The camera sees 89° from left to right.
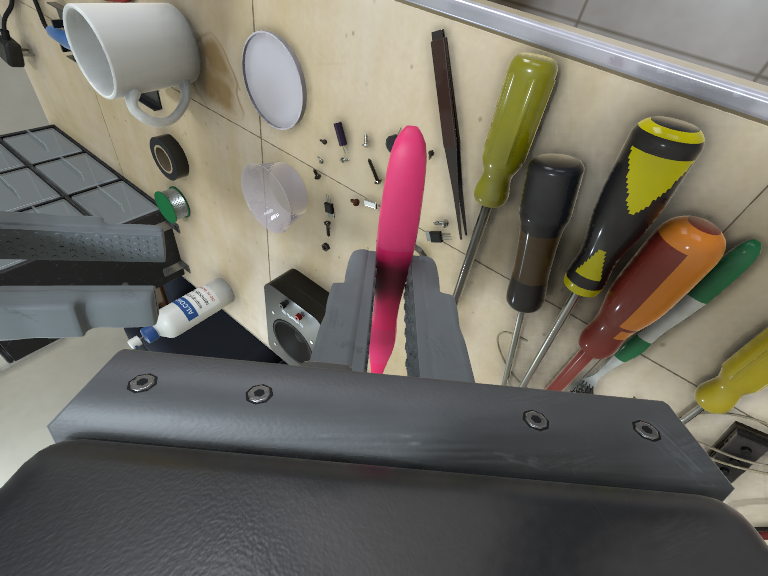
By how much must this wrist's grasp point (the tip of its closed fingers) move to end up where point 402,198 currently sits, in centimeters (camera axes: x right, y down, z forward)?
(0.3, -2.5, -3.1)

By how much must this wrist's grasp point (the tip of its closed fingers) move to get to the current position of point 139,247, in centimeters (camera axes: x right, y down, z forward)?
(-13.9, -1.7, 5.3)

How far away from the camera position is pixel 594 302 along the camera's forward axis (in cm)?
29.4

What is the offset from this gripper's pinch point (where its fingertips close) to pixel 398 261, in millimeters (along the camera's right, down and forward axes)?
(3, -4, -14)

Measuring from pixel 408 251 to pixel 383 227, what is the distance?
14 millimetres

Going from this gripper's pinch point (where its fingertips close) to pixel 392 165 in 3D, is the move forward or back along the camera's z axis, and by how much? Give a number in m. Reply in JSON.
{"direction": "back", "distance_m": 0.037}

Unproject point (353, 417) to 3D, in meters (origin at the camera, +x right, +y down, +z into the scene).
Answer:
(-0.005, 0.022, 0.067)

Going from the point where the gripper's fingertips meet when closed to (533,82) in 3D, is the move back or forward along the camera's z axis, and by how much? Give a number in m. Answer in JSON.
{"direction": "forward", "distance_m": 0.057}

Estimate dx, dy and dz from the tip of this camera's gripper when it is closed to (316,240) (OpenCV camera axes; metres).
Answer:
(-0.084, -0.051, 0.303)

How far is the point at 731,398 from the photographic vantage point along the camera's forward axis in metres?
0.250

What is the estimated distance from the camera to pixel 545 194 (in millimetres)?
242

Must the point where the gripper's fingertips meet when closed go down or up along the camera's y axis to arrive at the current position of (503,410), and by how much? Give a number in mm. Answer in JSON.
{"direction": "down", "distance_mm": 29}

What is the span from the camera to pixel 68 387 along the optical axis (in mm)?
2030

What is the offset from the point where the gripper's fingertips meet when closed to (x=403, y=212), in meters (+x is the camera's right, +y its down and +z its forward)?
(0.004, -0.020, -0.028)

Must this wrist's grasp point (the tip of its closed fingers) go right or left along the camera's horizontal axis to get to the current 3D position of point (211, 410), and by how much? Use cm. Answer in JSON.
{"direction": "left", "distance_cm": 3.2}

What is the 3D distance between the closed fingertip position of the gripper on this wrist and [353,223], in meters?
0.258

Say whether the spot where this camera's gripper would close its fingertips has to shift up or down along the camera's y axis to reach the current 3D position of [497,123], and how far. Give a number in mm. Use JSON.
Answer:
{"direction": "up", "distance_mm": 97}

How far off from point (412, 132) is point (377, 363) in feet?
0.381

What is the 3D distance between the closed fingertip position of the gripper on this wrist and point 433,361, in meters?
0.068
